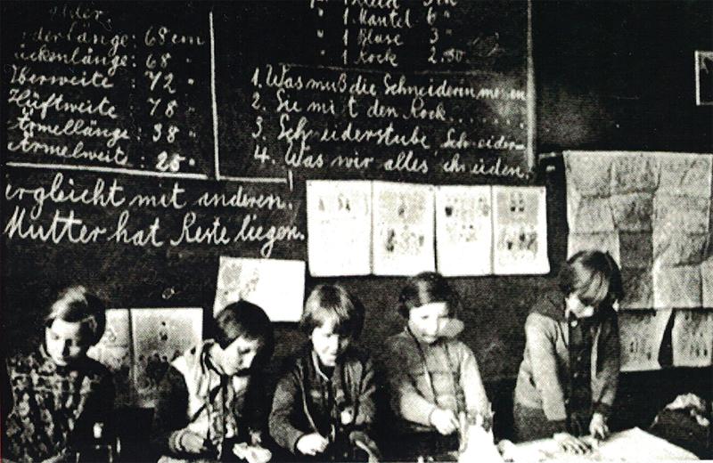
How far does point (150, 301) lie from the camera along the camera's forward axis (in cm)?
220

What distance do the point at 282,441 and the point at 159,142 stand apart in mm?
874

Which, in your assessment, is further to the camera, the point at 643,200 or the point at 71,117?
the point at 643,200

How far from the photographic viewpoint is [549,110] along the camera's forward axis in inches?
98.3

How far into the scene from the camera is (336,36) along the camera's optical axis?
236 centimetres

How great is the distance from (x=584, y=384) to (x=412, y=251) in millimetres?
657

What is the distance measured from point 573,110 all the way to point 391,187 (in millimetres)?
621

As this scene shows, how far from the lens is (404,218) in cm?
238

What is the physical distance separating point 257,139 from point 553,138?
90 cm

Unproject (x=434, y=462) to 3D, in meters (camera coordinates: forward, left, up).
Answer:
(2.33, -0.22, -0.65)

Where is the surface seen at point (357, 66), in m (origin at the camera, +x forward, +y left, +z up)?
(2.37, 0.00, 0.47)

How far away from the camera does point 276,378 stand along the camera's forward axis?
2279mm

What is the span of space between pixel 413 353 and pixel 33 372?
102 centimetres

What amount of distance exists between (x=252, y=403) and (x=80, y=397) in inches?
17.6

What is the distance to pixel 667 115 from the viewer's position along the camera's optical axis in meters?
2.59

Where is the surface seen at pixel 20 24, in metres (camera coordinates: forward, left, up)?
(2.16, 0.88, 0.54)

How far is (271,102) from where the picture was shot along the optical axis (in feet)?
7.57

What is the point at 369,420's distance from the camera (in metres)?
2.31

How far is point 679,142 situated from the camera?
8.54 ft
